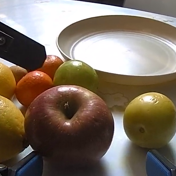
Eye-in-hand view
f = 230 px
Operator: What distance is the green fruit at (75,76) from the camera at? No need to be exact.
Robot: The green fruit at (75,76) lies at roughly 9 inches from the camera.
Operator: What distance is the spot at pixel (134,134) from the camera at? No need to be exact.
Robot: The spot at pixel (134,134) lies at roughly 7 inches from the camera.
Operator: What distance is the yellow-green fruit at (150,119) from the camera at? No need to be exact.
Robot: The yellow-green fruit at (150,119) lies at roughly 7 inches from the camera.
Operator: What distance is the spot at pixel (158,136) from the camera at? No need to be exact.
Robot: The spot at pixel (158,136) lies at roughly 7 inches from the camera.
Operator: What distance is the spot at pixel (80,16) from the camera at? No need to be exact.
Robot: The spot at pixel (80,16) lies at roughly 18 inches from the camera.
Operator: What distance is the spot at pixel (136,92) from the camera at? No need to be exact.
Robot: The spot at pixel (136,92) lies at roughly 10 inches from the camera.
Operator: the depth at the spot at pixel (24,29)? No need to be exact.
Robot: The spot at pixel (24,29) lies at roughly 17 inches from the camera.
